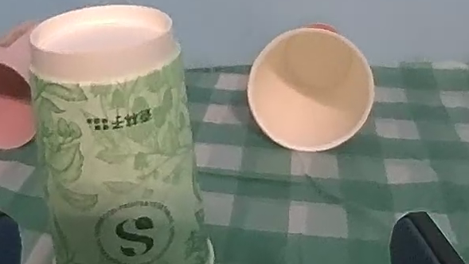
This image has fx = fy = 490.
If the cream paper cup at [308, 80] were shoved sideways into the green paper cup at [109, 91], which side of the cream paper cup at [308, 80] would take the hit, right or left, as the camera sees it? left
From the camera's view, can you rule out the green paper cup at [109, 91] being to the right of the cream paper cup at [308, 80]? yes
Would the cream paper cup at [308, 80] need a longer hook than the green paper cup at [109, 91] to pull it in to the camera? yes
